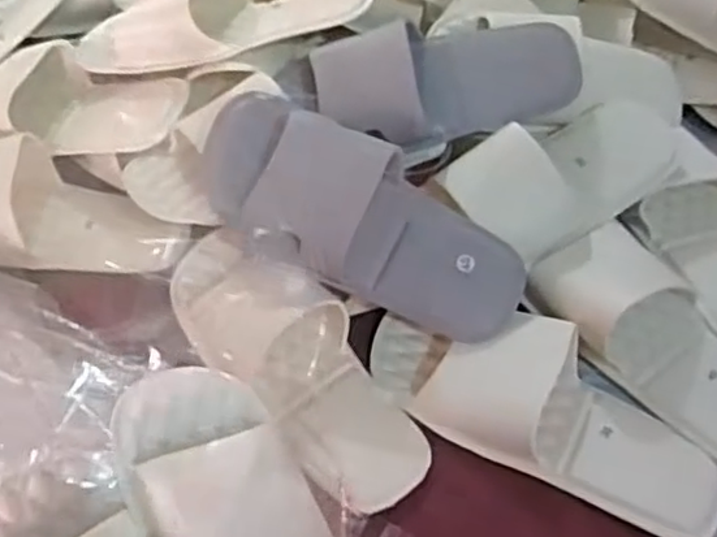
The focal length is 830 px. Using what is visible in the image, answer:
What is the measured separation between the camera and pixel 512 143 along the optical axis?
644mm

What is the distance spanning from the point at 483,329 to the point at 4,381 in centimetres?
34.8

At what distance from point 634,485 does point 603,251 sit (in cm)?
17.6

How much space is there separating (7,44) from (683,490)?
2.189 ft

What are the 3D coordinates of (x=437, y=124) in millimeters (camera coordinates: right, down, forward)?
(62, -113, 663)

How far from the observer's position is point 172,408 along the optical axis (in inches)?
17.80

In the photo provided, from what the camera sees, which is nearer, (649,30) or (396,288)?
(396,288)

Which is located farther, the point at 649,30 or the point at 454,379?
the point at 649,30

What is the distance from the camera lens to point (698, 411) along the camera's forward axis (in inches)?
24.44

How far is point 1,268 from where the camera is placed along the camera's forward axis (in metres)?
0.619

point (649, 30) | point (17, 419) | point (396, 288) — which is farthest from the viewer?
point (649, 30)

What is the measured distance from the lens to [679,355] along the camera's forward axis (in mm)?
647

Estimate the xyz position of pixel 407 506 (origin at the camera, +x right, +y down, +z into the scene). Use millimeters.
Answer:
(34, 163, 563)

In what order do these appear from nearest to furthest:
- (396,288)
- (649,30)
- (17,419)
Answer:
(17,419) < (396,288) < (649,30)

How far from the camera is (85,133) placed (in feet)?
2.305

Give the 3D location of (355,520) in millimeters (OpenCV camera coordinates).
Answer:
(-2, 166, 538)

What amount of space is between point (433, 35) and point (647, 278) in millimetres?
260

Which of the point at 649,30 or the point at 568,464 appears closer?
the point at 568,464

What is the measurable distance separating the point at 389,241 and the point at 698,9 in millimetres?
368

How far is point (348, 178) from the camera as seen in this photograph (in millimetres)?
586

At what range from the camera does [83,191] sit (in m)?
0.696

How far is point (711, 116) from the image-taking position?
780mm

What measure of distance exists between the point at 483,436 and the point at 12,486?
0.317 meters
